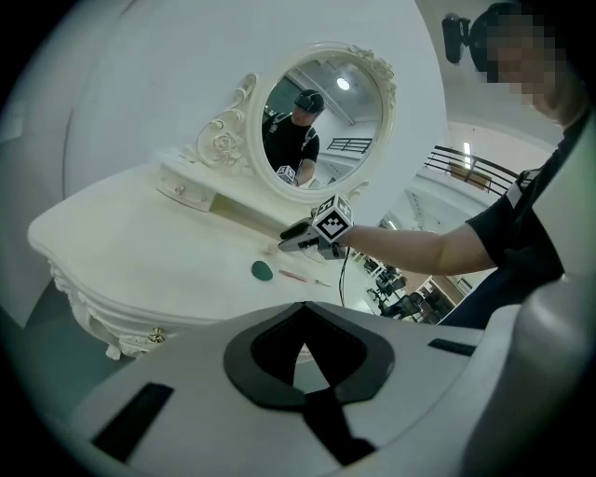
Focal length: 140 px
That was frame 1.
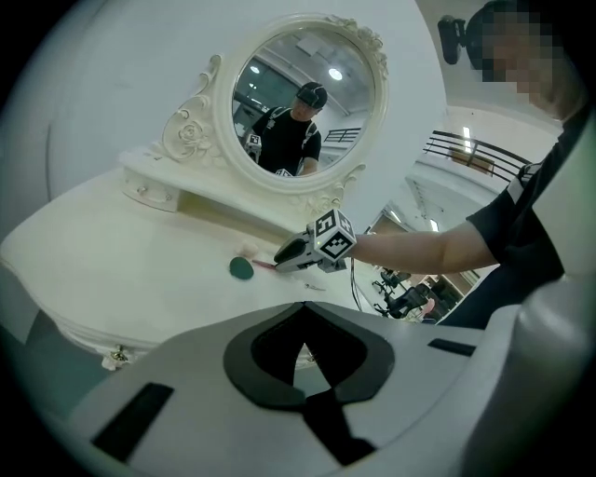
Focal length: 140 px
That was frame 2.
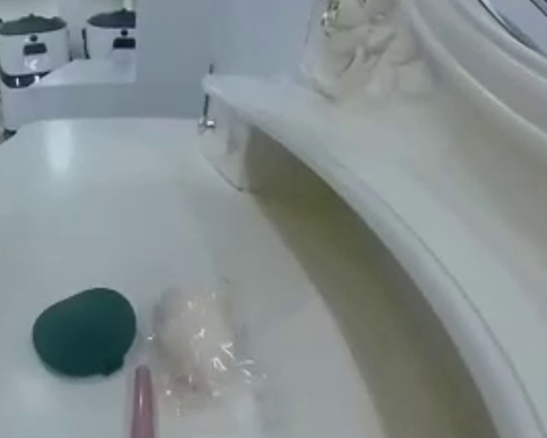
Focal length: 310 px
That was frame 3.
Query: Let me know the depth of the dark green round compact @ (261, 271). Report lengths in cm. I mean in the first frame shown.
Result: ~33.0 centimeters
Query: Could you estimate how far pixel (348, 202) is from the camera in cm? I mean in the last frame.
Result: ~16.7 centimeters
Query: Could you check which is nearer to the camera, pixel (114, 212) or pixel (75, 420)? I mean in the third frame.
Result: Pixel (75, 420)
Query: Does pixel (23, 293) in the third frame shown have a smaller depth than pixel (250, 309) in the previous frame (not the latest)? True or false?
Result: True
